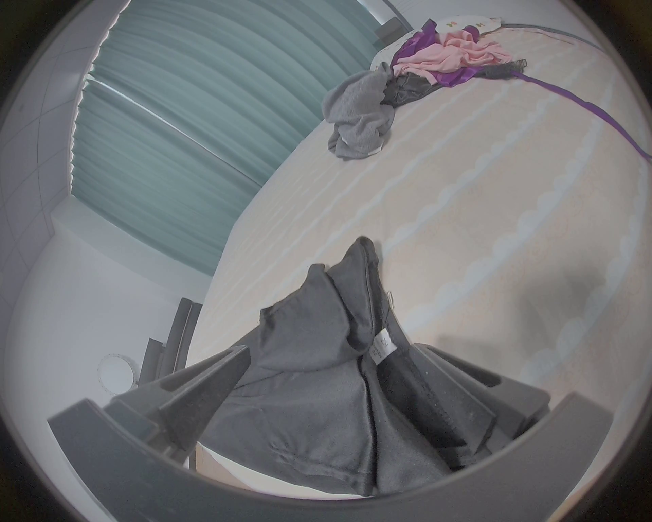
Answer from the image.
Prompt: The surface at (397, 267) and the surface at (342, 371): which one is nearer to the camera?
Response: That's the surface at (342, 371).

Prompt: i need the depth for the surface at (326, 376)
Response: Roughly 13.7 cm from the viewpoint.

Prompt: Depth to the surface at (439, 328), please.
Response: 10.8 cm from the camera.

Prompt: What's farther from the viewpoint: the surface at (250, 251) or the surface at (386, 264)?
Response: The surface at (250, 251), by depth.

Prompt: how far between the surface at (342, 371) and the surface at (439, 328)
Response: About 8.2 cm.

